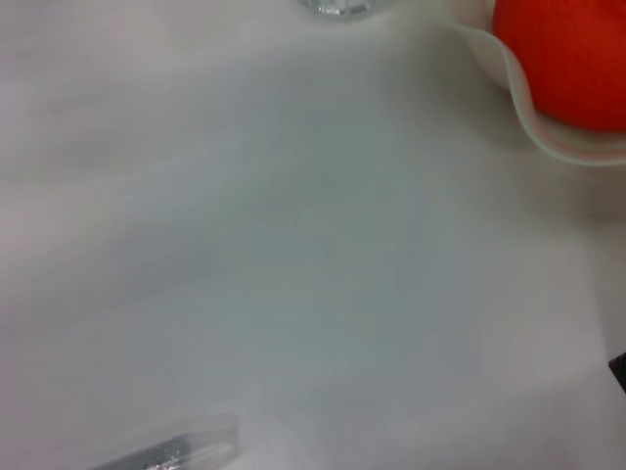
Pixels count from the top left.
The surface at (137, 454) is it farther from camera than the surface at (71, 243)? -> No
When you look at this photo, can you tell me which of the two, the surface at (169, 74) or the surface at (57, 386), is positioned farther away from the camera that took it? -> The surface at (169, 74)
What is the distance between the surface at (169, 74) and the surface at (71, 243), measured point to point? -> About 9 cm
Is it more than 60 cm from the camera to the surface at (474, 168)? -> No
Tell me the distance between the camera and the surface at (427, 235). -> About 24 cm
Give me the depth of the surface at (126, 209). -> About 24 cm
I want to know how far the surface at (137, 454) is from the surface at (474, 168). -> About 17 cm
